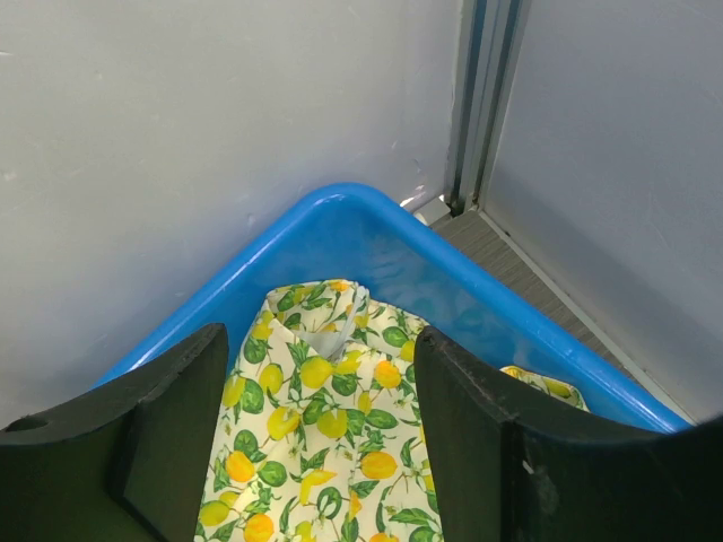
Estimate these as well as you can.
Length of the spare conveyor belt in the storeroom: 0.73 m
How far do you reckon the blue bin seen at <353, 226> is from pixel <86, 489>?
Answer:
12.4 inches
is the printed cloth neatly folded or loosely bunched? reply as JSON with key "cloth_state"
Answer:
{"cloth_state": "loosely bunched"}
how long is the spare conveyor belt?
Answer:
0.73 m
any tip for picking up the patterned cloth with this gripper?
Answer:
Pinch a raised fold between the fingers and lift slowly so it doesn't snag on the container.
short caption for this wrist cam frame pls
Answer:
Gripper over lemon-print fabric in a bin
